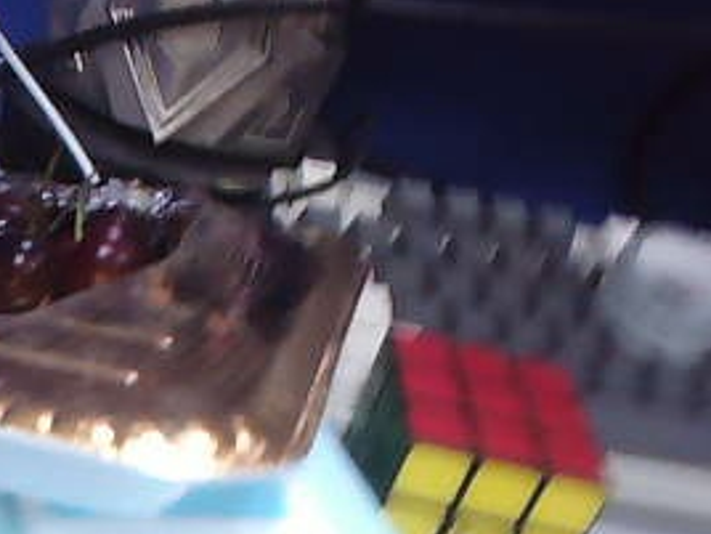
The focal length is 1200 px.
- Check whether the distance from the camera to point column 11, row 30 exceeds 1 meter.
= no
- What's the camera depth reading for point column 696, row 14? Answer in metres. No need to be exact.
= 0.58
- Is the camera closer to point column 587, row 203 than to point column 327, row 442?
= no
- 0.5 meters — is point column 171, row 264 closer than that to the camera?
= yes
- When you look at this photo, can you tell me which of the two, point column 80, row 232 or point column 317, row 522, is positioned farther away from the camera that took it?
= point column 80, row 232
